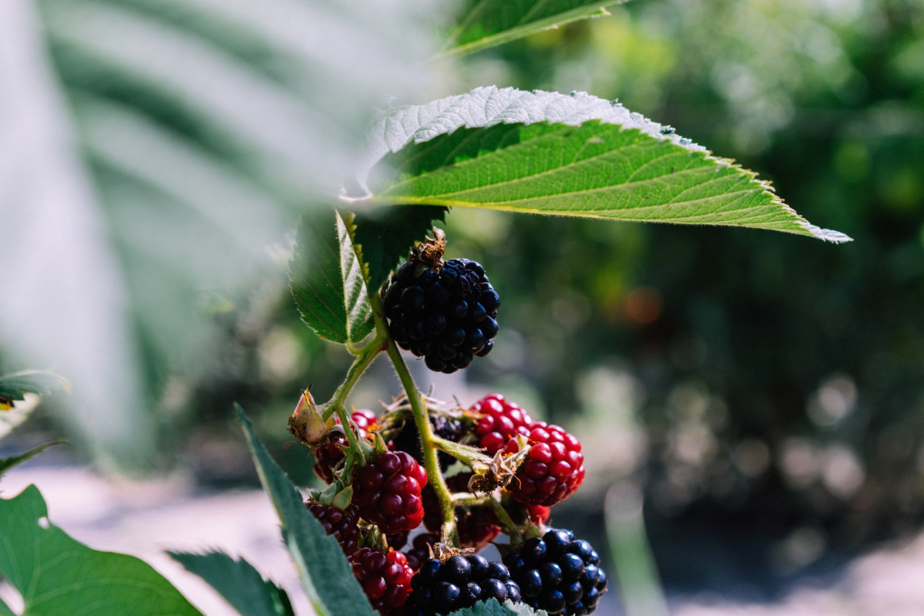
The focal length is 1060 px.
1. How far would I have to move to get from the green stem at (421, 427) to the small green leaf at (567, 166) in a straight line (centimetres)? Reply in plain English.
Around 7.0cm.
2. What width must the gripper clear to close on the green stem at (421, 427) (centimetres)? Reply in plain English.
The green stem at (421, 427): about 0.3cm.
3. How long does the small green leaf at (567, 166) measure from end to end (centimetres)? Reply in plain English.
It's about 7.7cm long.
